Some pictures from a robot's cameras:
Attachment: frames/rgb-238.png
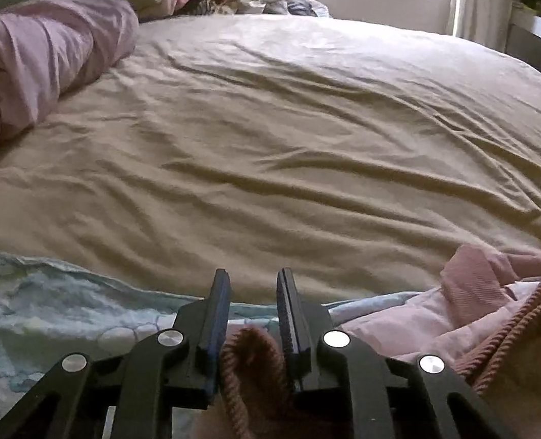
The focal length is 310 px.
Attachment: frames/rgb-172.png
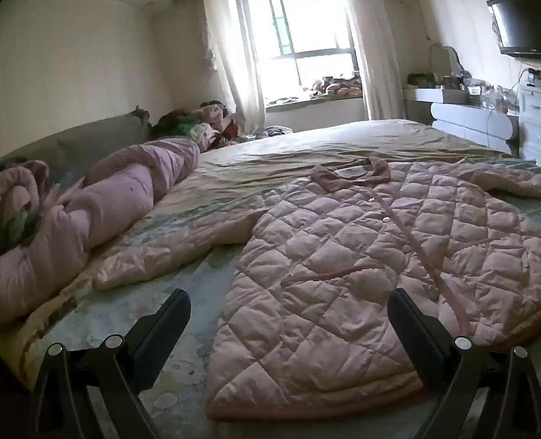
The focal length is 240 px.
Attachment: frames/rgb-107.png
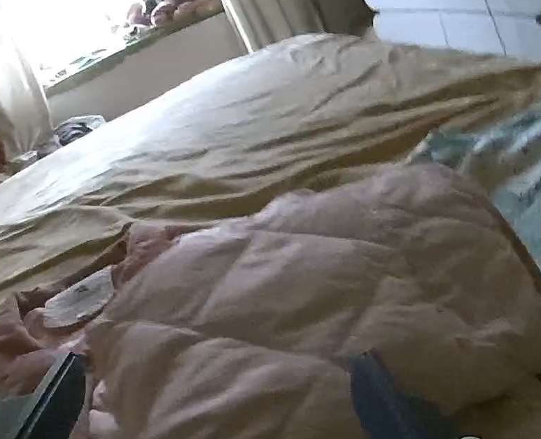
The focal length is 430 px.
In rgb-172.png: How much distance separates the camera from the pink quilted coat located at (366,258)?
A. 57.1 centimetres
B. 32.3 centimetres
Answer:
B. 32.3 centimetres
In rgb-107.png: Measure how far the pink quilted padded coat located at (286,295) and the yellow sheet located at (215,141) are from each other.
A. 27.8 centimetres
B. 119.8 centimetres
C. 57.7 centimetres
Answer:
C. 57.7 centimetres
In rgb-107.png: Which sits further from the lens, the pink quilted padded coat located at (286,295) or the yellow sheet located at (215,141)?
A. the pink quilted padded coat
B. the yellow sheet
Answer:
B. the yellow sheet
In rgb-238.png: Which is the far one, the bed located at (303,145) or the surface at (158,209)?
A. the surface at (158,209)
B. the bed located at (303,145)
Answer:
B. the bed located at (303,145)
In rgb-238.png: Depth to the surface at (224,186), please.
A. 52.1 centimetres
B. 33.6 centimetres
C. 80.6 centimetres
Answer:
B. 33.6 centimetres
